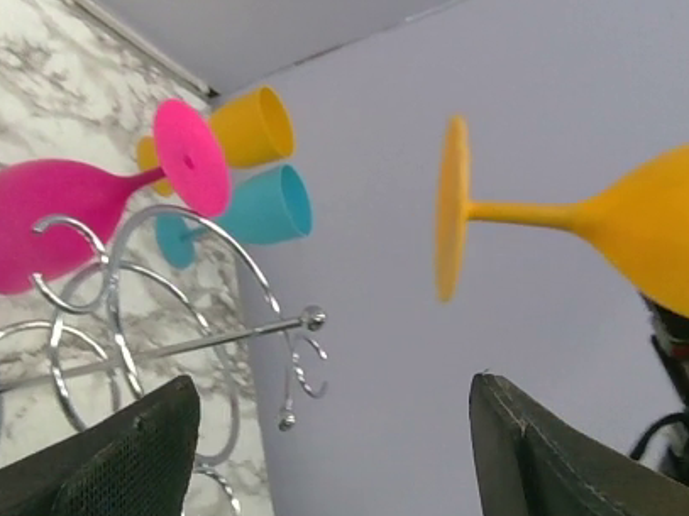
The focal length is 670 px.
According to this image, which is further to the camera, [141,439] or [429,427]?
[429,427]

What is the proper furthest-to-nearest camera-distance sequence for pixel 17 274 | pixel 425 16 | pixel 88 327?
1. pixel 425 16
2. pixel 88 327
3. pixel 17 274

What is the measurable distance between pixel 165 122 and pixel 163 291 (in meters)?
0.388

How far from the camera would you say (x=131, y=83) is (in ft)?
2.680

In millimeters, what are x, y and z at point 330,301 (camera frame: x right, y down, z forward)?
(-18, 62, 923)

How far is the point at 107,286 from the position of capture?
12.34 inches

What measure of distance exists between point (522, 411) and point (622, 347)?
0.721 m

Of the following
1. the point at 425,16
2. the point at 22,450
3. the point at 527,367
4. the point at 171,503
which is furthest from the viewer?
the point at 425,16

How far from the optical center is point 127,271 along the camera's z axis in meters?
0.707

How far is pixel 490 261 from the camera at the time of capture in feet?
2.780

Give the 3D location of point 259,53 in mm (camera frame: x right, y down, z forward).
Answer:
(-119, -289, 966)

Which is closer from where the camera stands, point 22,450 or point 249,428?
point 22,450

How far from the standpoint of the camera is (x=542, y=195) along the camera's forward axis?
0.838 meters

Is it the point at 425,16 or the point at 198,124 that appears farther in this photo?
the point at 425,16

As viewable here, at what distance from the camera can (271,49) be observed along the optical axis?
0.962 m

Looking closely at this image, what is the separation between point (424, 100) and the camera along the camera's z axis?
3.025 ft

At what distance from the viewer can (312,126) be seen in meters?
0.981

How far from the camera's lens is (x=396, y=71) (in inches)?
37.16

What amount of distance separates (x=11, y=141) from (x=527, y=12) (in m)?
0.644

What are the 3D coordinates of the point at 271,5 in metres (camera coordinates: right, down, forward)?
(-0.092, -0.320, 0.873)

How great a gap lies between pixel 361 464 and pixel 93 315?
1.336ft

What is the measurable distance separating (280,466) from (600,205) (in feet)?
2.415

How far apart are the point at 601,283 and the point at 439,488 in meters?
0.325
